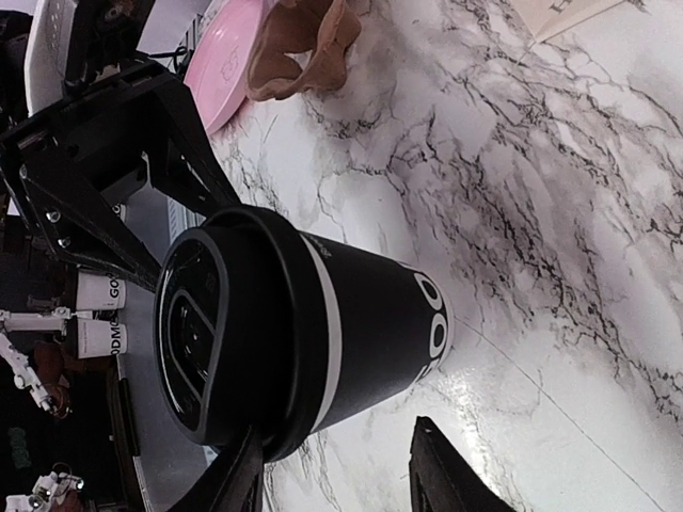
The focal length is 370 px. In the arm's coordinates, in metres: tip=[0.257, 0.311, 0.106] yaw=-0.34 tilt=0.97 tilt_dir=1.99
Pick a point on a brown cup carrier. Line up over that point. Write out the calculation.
Brown cup carrier: pixel (323, 27)
Going straight down, the gripper lands at: (475, 385)
Offset right in the picture ~ -0.055 m
Offset up in the picture ~ 0.216 m
Picture right, in the arm's axes = (cos(yaw), sin(yaw)) = (cos(-0.34), sin(-0.34)) = (0.943, -0.333)
Picture up, in the arm's axes = (-sin(yaw), cos(yaw)) = (0.333, 0.943)
Move = offset right * picture right + offset up * picture up = -0.055 * (0.943, -0.333) + 0.216 * (0.333, 0.943) = (0.020, 0.222) m
Goal = tip + move = (0.257, 0.311) + (0.020, 0.222) = (0.277, 0.533) m
Length of the move = sqrt(0.020**2 + 0.222**2) = 0.223 m
Lined up before the move (within 0.02 m)? 0.223 >= 0.02, so no
